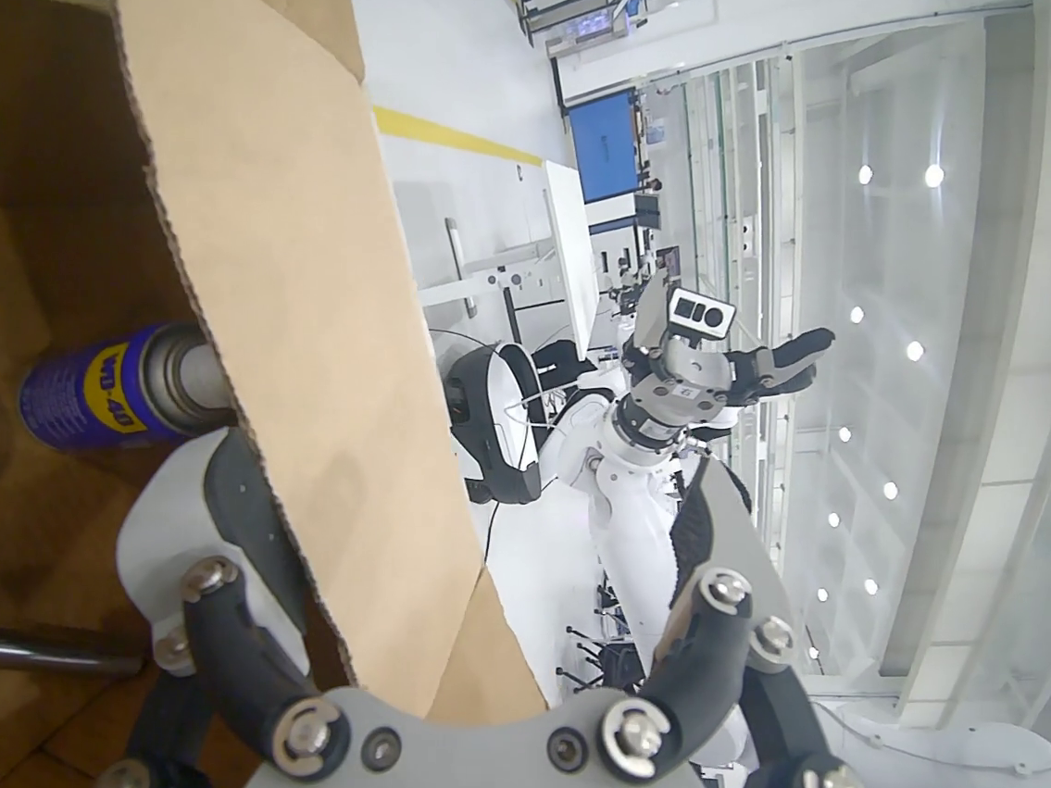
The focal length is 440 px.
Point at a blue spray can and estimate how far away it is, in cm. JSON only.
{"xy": [105, 397], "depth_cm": 15.4}
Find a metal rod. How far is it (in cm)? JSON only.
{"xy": [14, 644], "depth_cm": 16.1}
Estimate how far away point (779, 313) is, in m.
7.078
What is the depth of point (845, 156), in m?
6.022
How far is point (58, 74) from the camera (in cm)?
10.7
